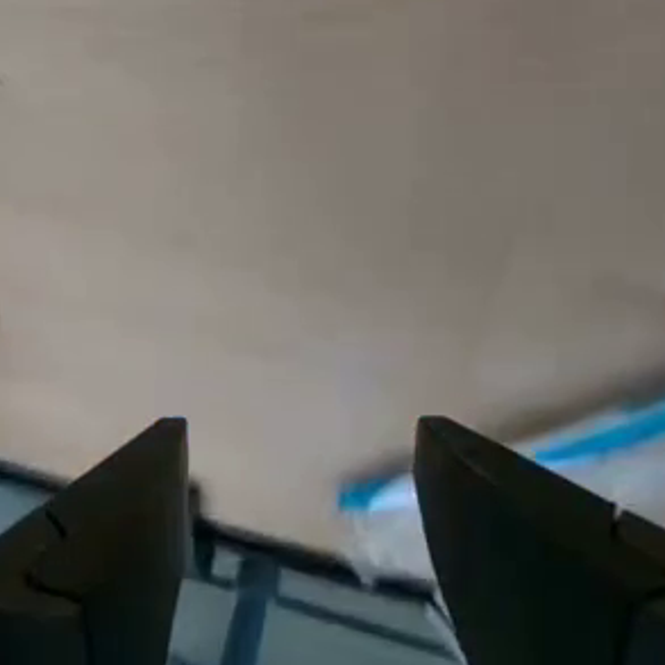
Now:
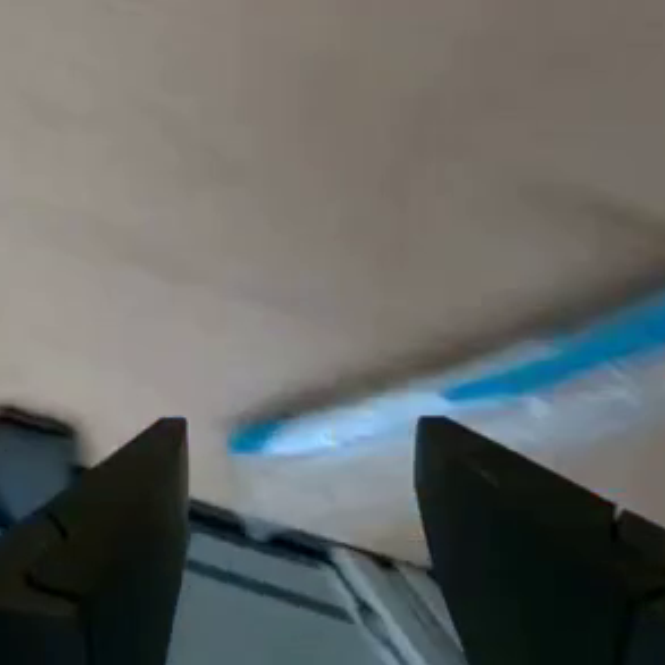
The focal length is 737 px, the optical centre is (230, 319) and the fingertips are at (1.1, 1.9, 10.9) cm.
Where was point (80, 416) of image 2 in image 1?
[204, 478]
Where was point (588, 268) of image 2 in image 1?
[662, 348]
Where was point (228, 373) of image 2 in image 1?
[330, 439]
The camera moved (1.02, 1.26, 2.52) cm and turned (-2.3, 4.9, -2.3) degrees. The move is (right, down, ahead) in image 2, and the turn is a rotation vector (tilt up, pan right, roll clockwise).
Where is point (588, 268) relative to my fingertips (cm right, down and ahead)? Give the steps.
In image 1: (662, 348)
Lens distortion: small
Corrected for the turn = (662, 348) rotated by (2.3, -4.9, 2.3) degrees = (580, 333)
Parallax in y = 333 - 268 = 65 px
Pixels from centre = 333 - 319 = 14 px
Depth = (focal length · move down - pixels from centre · move ahead) / parallax = (737 · 1.26 - 14 · 2.52) / 65 = (928.62 - 35.28) / 65 = 893.34 / 65 = 13.7 cm
Right of the camera = (x - centre x) · depth / focal length = (588 - 230) · 13.7 / 737 = 6.7 cm
Down from the camera = (y - centre y) · depth / focal length = (268 - 319) · 13.7 / 737 = -0.9 cm
From the fingertips = (right, down, depth) - fingertips = (6.7, -0.9, 13.7) - (1.1, 1.9, 10.9) = (5.6, -2.8, 2.8) cm
If I closed now, would that point be between the fingertips? no
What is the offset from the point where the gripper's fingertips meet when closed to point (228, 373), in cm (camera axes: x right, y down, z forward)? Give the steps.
In image 1: (330, 439)
Lens distortion: small
Corrected for the turn = (330, 439) rotated by (2.3, -4.9, 2.3) degrees = (262, 411)
Parallax in y = 411 - 373 = 38 px
Pixels from centre = 411 - 319 = 92 px
Depth = (focal length · move down - pixels from centre · move ahead) / parallax = (737 · 1.26 - 92 · 2.52) / 38 = (928.62 - 231.84) / 38 = 696.78 / 38 = 18.3 cm
Right of the camera = (x - centre x) · depth / focal length = (228 - 230) · 18.3 / 737 = 0.0 cm
Down from the camera = (y - centre y) · depth / focal length = (373 - 319) · 18.3 / 737 = 1.3 cm
From the fingertips = (right, down, depth) - fingertips = (0.0, 1.3, 18.3) - (1.1, 1.9, 10.9) = (-1.1, -0.6, 7.4) cm
If I closed now, would that point be between the fingertips? no
